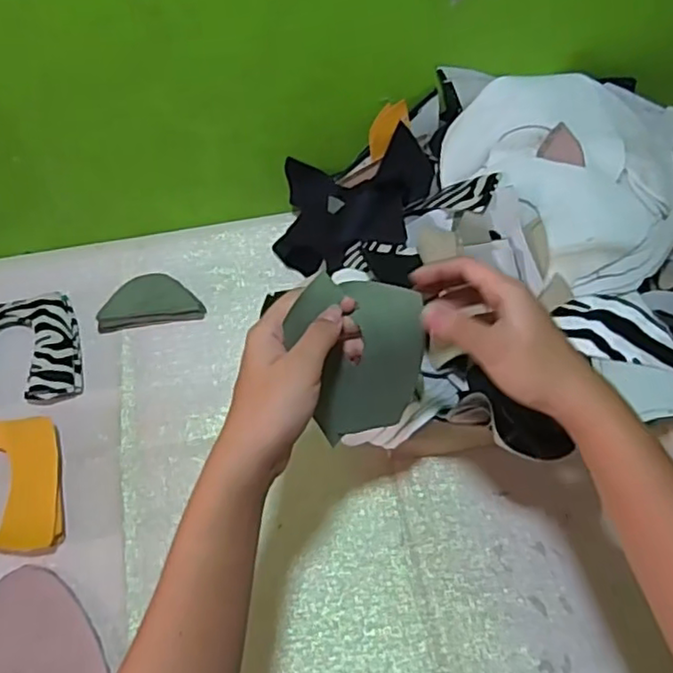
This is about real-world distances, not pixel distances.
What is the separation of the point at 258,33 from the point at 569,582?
1.836ft

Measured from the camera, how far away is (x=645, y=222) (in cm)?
56.5

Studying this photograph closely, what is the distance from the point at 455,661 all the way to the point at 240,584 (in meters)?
0.277

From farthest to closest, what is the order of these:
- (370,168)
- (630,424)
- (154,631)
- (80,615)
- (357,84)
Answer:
(370,168) > (357,84) > (80,615) > (630,424) > (154,631)

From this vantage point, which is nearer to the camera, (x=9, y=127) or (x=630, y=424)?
(x=630, y=424)

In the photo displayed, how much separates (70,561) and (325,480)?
0.245 metres

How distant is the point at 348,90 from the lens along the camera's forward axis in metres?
0.627

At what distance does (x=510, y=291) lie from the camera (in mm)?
394

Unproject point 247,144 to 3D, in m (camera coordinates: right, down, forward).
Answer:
(-0.099, -0.214, 0.678)

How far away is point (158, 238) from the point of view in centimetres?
77.0

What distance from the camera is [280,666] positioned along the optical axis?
554 mm

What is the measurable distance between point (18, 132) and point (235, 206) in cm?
25.7

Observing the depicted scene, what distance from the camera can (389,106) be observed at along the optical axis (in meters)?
0.649

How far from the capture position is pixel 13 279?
73.8 centimetres

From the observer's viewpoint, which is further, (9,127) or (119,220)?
(119,220)

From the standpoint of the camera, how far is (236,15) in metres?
0.536

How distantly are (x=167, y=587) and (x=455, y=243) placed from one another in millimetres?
376

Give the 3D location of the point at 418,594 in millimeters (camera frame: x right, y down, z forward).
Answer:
(68, 218, 575)

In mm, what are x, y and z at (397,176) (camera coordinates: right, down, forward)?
(67, -177, 683)

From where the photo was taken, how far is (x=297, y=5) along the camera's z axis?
21.19 inches

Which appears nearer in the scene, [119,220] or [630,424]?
[630,424]

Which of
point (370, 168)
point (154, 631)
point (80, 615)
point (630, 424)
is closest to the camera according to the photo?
point (154, 631)

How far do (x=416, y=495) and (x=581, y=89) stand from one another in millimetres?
437
